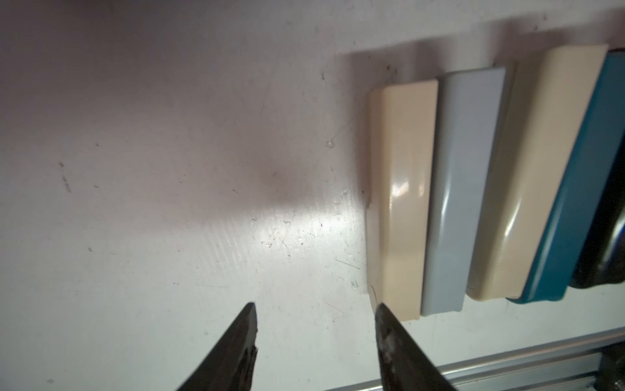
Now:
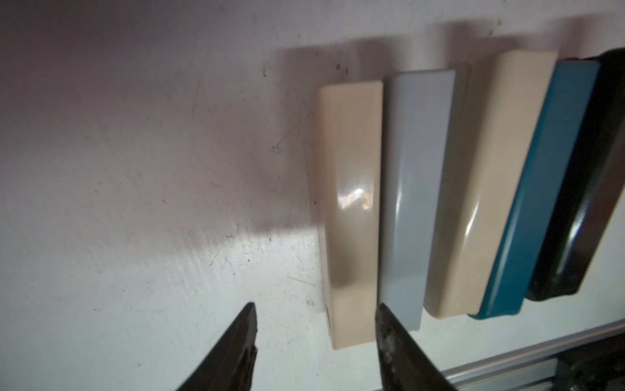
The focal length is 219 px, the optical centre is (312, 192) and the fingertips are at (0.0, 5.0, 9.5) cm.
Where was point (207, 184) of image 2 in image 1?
[270, 175]
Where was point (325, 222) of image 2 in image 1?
[378, 212]
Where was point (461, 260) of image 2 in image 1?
[504, 247]
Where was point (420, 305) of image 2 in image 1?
[463, 287]
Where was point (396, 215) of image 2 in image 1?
[444, 206]
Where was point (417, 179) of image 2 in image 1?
[465, 172]
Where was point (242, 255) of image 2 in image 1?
[296, 238]
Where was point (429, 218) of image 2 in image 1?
[475, 207]
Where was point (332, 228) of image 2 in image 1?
[385, 215]
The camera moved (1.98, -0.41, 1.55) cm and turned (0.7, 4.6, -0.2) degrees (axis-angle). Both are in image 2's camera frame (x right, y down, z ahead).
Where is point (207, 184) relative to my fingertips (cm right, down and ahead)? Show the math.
Same point in image 1: (270, 175)
Lens distortion: small
With the camera's turn undone = (270, 175) rotated by (-0.7, -4.6, 0.2) degrees = (252, 177)
Parallax in x = 252 - 207 = 45 px
Pixels from centre = 252 - 312 = -60 px
Depth = (focal length · move right - pixels from centre · move ahead) / parallax = (219 · 1.98 - (-60) · 1.55) / 45 = (433.62 - (-93)) / 45 = 526.62 / 45 = 11.7 cm
Right of the camera = (x - centre x) · depth / focal length = (207 - 312) · 11.7 / 219 = -5.6 cm
Down from the camera = (y - centre y) · depth / focal length = (184 - 192) · 11.7 / 219 = -0.4 cm
Offset = (right, down, depth) - fingertips = (-5.6, -0.4, 11.7) - (0.0, 5.0, 9.5) = (-5.6, -5.4, 2.2) cm
Is that point where the fingertips would close? no
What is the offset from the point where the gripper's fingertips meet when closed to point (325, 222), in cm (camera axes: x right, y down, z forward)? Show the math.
Same point in image 1: (378, 212)
Lens distortion: small
With the camera's turn undone = (378, 212) rotated by (-0.7, -4.6, 0.2) degrees = (359, 214)
Parallax in x = 359 - 325 = 34 px
Pixels from centre = 359 - 312 = 47 px
Depth = (focal length · move right - pixels from centre · move ahead) / parallax = (219 · 1.98 - 47 · 1.55) / 34 = (433.62 - 72.85) / 34 = 360.77 / 34 = 10.6 cm
Right of the camera ≈ 0.6 cm
Down from the camera ≈ 1.3 cm
Offset = (right, down, depth) - fingertips = (0.6, 1.3, 10.6) - (0.0, 5.0, 9.5) = (0.6, -3.7, 1.1) cm
Is that point where the fingertips would close? no
